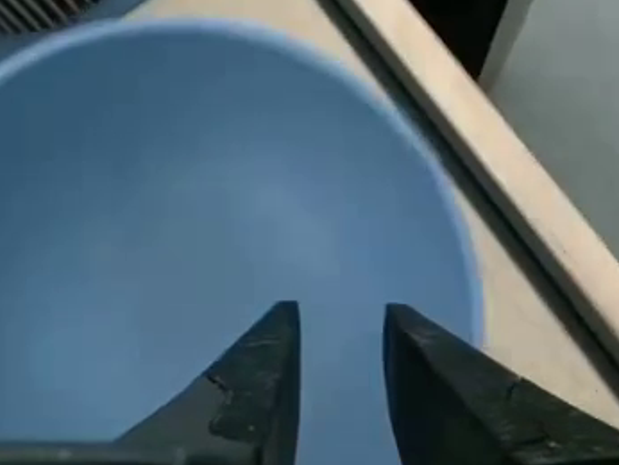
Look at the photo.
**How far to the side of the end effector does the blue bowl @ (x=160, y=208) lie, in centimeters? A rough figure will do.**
6 centimeters to the left, more or less.

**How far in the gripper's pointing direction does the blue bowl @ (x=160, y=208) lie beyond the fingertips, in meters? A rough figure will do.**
Looks like 0.11 meters.

